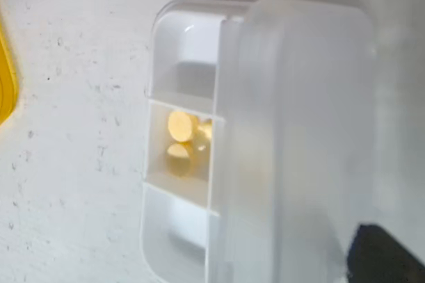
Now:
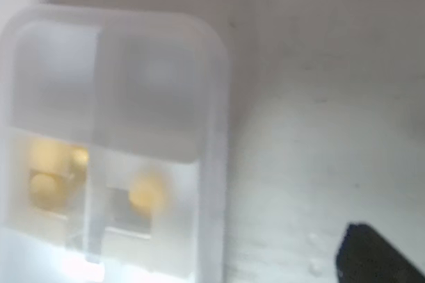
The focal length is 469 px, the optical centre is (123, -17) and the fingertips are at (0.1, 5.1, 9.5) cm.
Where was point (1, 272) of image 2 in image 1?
[141, 226]
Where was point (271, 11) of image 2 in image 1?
[389, 6]
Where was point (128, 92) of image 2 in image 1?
[247, 72]
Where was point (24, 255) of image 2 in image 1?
[159, 212]
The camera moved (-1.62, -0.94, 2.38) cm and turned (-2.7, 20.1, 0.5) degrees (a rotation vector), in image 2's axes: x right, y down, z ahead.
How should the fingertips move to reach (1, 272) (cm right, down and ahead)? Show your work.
Same point in image 1: (141, 226)
Lens distortion: small
Corrected for the turn = (141, 226) rotated by (2.7, -20.1, -0.5) degrees = (-25, 210)
Parallax in y = 210 - 272 = -62 px
Pixels from centre = 210 - (-17) = 227 px
Depth = (focal length · move down - pixels from centre · move ahead) / parallax = (469 · (-0.94) - 227 · 2.38) / (-62) = (-440.86 - 540.26) / (-62) = -981.12 / (-62) = 15.8 cm
Right of the camera ≈ -4.1 cm
Down from the camera ≈ 9.1 cm
Offset = (right, down, depth) - fingertips = (-4.1, 9.1, 15.8) - (0.1, 5.1, 9.5) = (-4.2, 4.0, 6.3) cm
Between the fingers? no
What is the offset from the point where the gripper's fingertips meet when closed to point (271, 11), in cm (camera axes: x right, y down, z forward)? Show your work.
Same point in image 1: (389, 6)
Lens distortion: small
Corrected for the turn = (389, 6) rotated by (2.7, -20.1, -0.5) degrees = (201, -19)
Parallax in x = 201 - 271 = -70 px
Pixels from centre = 201 - 123 = 78 px
Depth = (focal length · move right - pixels from centre · move ahead) / parallax = (469 · (-1.62) - 78 · 2.38) / (-70) = (-759.78 - 185.64) / (-70) = -945.42 / (-70) = 13.5 cm
Right of the camera = (x - centre x) · depth / focal length = (271 - 123) · 13.5 / 469 = 4.3 cm
Down from the camera = (y - centre y) · depth / focal length = (11 - (-17)) · 13.5 / 469 = 0.8 cm
Offset = (right, down, depth) - fingertips = (4.3, 0.8, 13.5) - (0.1, 5.1, 9.5) = (4.2, -4.3, 4.0) cm
Between the fingers? no
